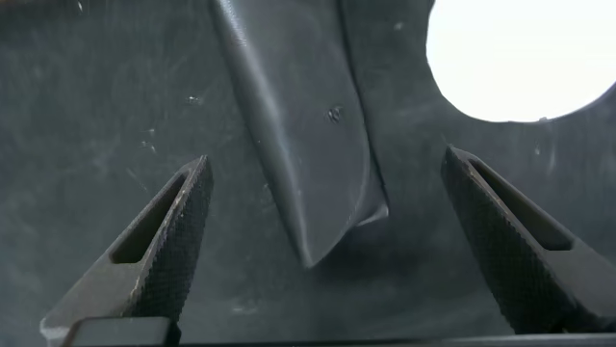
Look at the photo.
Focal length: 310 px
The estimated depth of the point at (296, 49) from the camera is 16.4 cm.
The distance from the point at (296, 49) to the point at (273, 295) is 17.2 cm.
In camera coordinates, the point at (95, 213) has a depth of 21.0 cm.
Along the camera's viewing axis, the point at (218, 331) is 23.8 cm out.
